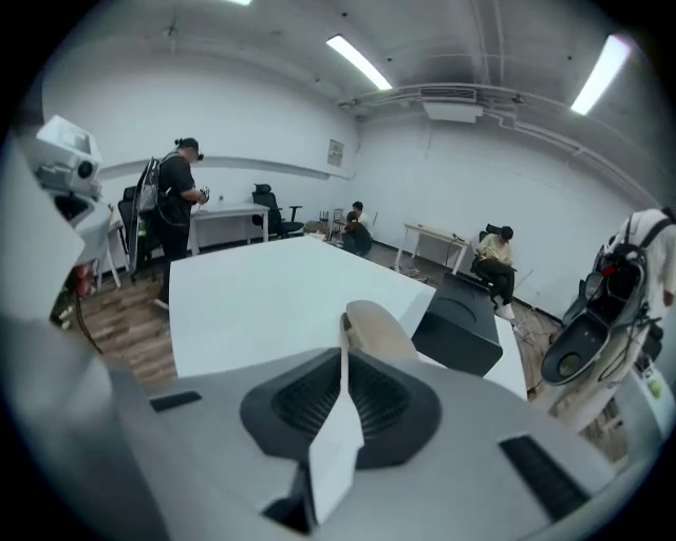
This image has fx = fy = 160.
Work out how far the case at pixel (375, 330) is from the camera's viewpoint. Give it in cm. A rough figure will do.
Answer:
19 centimeters.
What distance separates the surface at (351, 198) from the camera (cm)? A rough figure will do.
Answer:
397 centimeters.
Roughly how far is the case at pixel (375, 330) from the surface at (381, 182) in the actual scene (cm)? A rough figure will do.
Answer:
387 centimeters.
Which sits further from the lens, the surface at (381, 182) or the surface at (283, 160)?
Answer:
The surface at (381, 182).
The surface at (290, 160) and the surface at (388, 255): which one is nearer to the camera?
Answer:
The surface at (290, 160).
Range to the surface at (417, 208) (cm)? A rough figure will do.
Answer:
299 centimeters.
